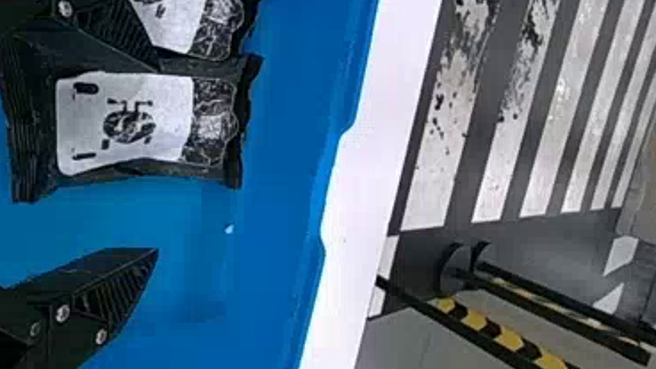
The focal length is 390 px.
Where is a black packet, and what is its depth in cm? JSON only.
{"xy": [36, 68], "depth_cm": 19.7}
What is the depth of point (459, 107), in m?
1.920
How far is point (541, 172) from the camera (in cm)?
284.8
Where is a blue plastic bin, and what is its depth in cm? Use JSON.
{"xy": [220, 318], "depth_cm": 30.7}
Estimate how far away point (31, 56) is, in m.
0.194
